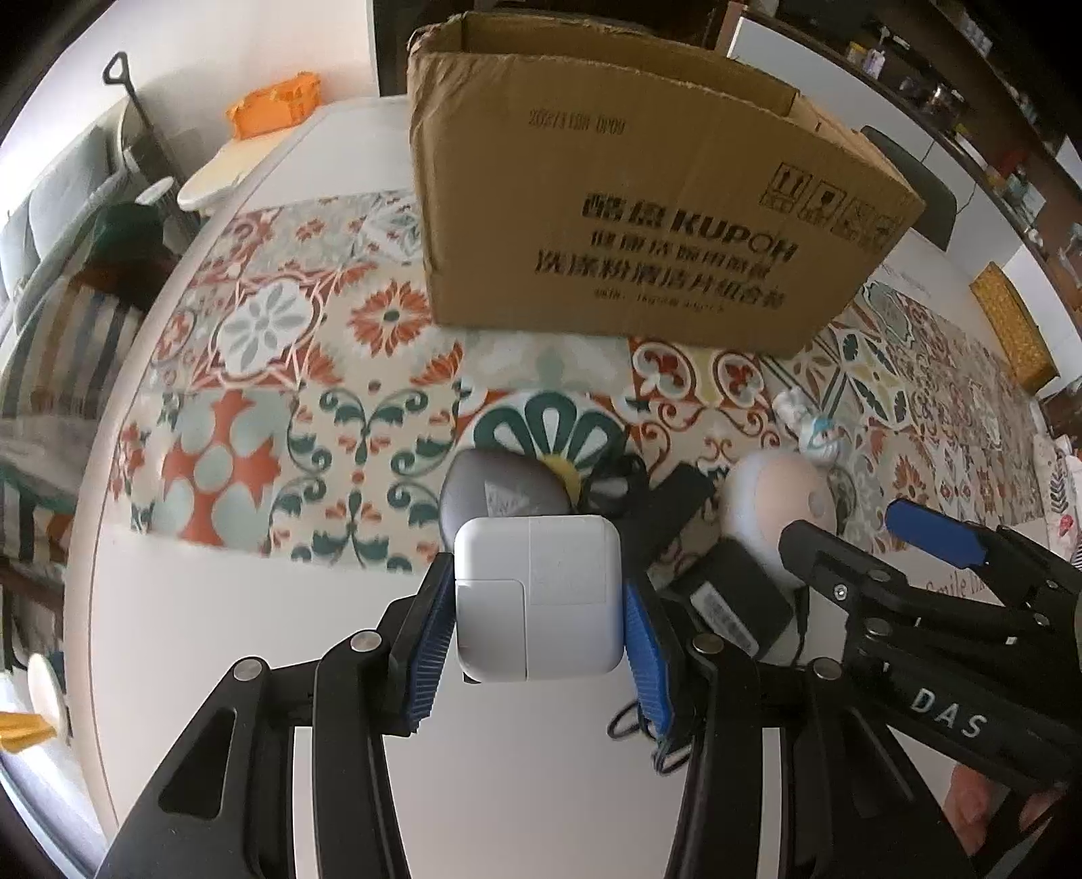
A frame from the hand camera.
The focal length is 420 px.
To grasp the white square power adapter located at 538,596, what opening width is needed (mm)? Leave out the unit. 40
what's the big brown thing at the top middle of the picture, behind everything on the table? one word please box
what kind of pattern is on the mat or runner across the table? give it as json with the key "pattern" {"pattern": "colourful floral tiles"}
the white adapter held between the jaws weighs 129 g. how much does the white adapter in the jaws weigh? it weighs 129 g.
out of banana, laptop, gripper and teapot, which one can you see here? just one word gripper
